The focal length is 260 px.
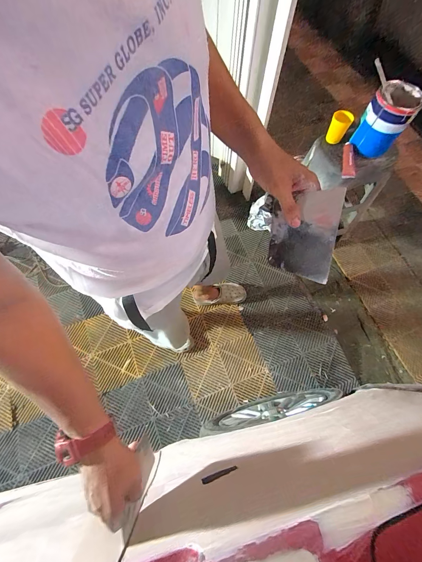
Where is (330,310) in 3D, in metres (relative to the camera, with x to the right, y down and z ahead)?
(0.694, 0.171, 1.479)

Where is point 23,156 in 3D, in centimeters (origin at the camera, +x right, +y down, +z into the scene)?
(-13.3, -8.8, 18.1)

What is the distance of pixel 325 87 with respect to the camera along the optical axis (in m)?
2.191

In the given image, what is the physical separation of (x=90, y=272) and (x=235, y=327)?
1.083 m

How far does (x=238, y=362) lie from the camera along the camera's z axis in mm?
1331

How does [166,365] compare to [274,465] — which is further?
[166,365]

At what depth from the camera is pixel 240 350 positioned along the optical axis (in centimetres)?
135.4

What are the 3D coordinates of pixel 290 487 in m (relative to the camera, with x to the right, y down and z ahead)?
(0.167, 0.435, 0.537)

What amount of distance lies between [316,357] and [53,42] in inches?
57.11

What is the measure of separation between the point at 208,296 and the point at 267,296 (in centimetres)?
37.3

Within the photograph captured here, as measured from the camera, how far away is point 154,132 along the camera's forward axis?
0.259 m

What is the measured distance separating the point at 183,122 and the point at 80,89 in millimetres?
128

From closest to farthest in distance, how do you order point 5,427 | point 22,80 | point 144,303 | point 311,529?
point 22,80, point 311,529, point 144,303, point 5,427

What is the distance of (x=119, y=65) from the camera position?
0.196 metres

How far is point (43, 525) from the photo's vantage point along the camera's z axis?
0.461m

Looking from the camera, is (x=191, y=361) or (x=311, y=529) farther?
(x=191, y=361)

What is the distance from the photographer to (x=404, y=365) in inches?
52.73

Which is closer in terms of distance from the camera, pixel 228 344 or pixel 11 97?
pixel 11 97

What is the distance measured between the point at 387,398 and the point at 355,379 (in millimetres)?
742

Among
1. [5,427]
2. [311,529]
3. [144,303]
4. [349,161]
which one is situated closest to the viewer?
[311,529]

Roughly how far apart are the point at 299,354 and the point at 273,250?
1065 millimetres

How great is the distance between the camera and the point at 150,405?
1233mm

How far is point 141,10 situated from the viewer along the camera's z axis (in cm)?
18.7
